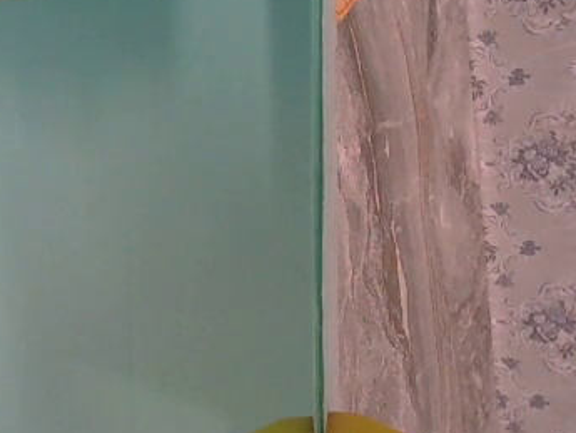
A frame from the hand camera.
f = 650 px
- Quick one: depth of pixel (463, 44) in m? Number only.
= 0.383
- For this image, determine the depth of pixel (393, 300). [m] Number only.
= 0.328
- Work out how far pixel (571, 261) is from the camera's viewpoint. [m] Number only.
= 0.425
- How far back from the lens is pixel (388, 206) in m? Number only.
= 0.322
